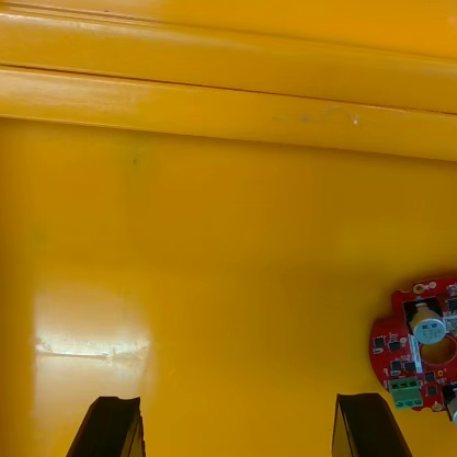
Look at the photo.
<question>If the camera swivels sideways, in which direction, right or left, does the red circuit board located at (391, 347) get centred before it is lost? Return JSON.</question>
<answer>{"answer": "right"}</answer>
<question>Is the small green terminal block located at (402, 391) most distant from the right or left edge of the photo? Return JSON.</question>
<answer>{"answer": "left"}</answer>
